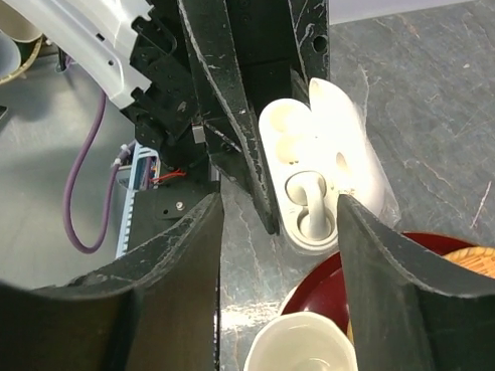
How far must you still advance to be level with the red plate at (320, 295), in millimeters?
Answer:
~71mm
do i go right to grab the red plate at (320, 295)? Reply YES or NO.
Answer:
YES
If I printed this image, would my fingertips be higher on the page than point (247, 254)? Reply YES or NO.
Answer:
YES
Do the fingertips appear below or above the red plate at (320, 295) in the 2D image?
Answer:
above
